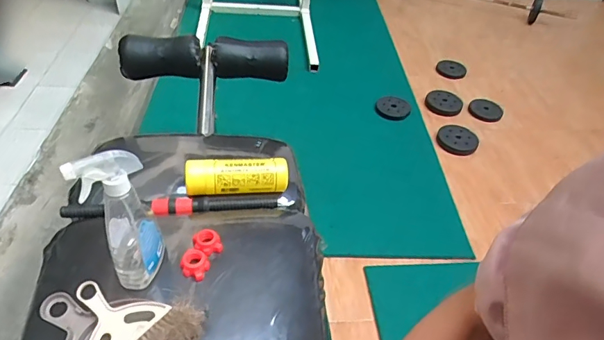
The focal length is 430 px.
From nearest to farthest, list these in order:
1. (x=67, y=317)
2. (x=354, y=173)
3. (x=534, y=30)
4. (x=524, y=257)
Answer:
(x=524, y=257)
(x=67, y=317)
(x=354, y=173)
(x=534, y=30)

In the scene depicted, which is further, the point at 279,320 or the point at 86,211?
the point at 86,211

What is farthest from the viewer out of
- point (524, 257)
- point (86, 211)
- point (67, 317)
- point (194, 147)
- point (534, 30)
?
point (534, 30)

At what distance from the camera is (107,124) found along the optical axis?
1.855m

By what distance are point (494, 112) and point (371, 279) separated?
1.046m

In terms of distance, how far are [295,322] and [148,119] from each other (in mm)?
1692

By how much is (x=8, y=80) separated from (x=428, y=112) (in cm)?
222.8

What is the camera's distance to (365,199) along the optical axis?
78.98 inches

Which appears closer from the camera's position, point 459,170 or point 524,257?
point 524,257

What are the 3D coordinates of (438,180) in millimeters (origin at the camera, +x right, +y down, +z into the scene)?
(610, 48, 1928)

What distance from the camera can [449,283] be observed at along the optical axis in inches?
56.55

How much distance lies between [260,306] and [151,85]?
61.43 inches

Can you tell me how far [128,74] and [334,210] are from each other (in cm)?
110.1

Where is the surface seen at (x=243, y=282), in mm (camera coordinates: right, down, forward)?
(-88, 169, 646)

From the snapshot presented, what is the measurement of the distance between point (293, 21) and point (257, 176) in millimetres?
2070

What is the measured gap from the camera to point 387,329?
133.1 cm

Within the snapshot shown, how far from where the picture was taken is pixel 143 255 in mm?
620

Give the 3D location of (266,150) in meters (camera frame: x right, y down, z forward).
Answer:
(-0.083, -0.046, 1.004)

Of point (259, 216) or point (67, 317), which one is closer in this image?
point (67, 317)

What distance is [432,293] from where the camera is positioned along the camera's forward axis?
1421 mm

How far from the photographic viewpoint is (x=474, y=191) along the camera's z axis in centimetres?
176.4

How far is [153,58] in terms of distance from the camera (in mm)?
1288

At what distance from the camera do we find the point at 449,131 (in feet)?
6.263
